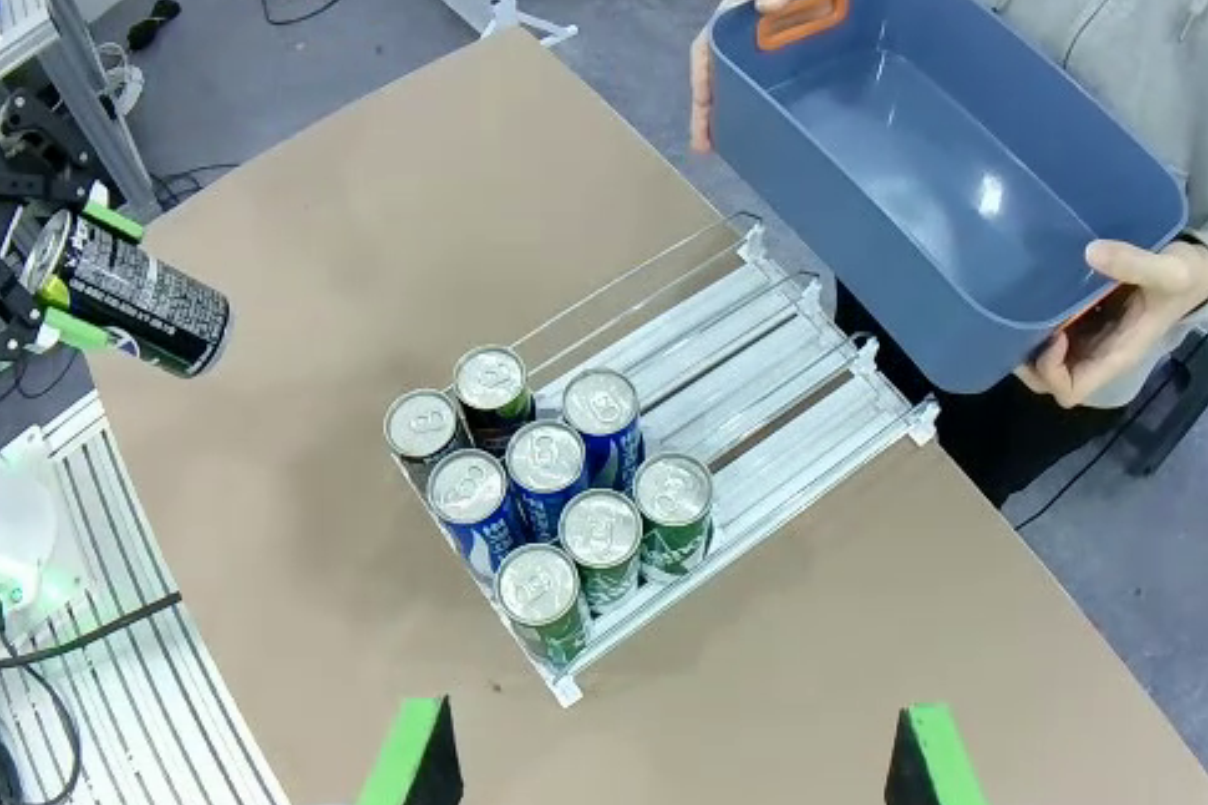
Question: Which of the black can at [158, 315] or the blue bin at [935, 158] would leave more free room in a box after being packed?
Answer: The black can.

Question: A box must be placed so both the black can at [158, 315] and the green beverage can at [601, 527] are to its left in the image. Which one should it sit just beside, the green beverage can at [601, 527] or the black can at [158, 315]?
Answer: The green beverage can.

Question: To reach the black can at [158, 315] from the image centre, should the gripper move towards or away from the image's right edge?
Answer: Away from.

